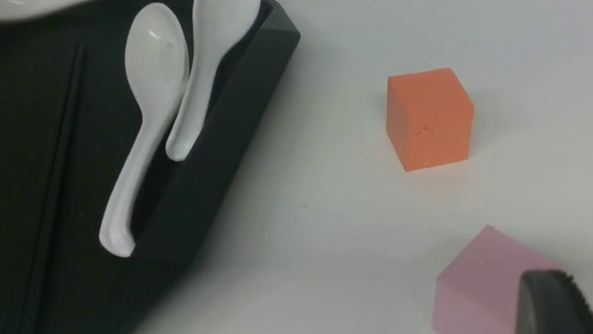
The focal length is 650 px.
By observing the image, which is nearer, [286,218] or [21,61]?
[286,218]

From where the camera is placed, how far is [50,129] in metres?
0.366

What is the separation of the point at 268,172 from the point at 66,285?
0.115m

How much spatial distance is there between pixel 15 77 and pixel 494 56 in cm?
29.6

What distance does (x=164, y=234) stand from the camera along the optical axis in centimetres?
27.8

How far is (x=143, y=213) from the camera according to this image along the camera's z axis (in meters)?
0.304

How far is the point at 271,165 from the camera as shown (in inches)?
14.10

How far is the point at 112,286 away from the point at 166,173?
0.060 meters

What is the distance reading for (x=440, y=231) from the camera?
12.09 inches

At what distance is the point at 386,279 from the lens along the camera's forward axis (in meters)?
0.290

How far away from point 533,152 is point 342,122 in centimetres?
10.8

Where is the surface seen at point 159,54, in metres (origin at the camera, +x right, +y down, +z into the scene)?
(-0.076, -0.063, 0.370)

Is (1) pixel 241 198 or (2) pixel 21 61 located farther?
(2) pixel 21 61

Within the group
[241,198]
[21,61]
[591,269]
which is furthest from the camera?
[21,61]

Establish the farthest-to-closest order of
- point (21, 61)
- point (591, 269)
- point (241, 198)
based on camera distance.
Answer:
point (21, 61)
point (241, 198)
point (591, 269)

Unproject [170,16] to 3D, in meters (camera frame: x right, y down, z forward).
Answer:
(-0.071, -0.086, 0.380)

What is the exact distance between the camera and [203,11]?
15.05 inches

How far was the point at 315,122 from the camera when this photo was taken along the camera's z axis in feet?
1.249

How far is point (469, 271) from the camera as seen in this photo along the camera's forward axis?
24.7 cm

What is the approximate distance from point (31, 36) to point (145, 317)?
23.4 cm

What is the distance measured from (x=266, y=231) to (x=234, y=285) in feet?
0.112

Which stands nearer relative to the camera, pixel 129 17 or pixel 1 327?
pixel 1 327

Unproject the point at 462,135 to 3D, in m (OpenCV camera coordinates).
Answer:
(0.085, -0.016, 0.327)
